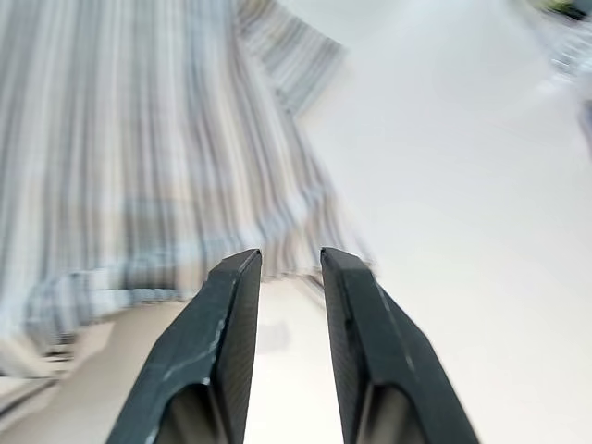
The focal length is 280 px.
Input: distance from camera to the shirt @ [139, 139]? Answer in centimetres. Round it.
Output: 18
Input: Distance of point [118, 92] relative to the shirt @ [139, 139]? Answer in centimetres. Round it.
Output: 4
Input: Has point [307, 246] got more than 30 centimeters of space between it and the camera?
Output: no
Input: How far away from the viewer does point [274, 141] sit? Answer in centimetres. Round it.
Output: 21
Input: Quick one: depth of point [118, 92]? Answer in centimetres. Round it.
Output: 19
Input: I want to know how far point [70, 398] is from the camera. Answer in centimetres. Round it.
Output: 12
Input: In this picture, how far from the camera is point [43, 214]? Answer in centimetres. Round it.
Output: 15
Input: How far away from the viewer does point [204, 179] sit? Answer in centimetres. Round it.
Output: 18
